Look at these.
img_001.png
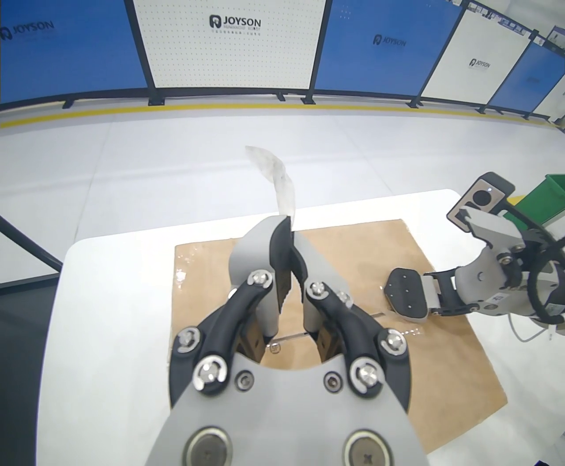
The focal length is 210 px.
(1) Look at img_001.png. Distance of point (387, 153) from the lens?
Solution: Its depth is about 189.8 cm.
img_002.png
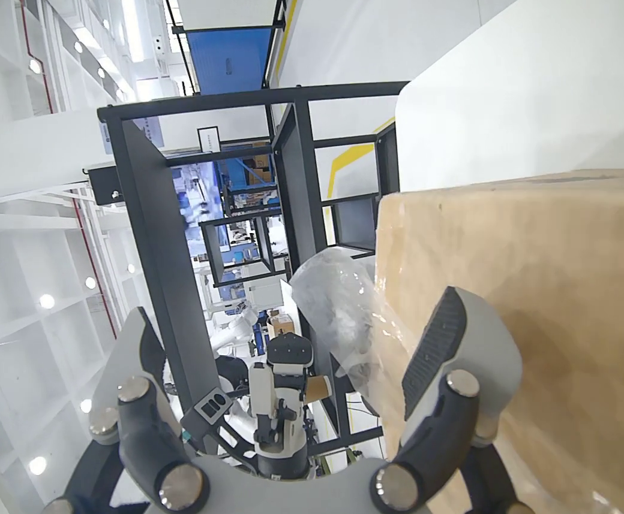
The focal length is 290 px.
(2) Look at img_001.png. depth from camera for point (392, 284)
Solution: I'd estimate 23.0 cm.
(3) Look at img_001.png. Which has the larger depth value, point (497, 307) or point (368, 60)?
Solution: Point (368, 60) sits farther back.
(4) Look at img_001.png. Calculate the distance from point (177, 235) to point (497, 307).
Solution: They're about 48.9 cm apart.
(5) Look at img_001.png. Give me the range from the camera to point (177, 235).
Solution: About 42.4 cm.
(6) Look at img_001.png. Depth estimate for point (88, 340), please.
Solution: 30.0 cm, roughly.
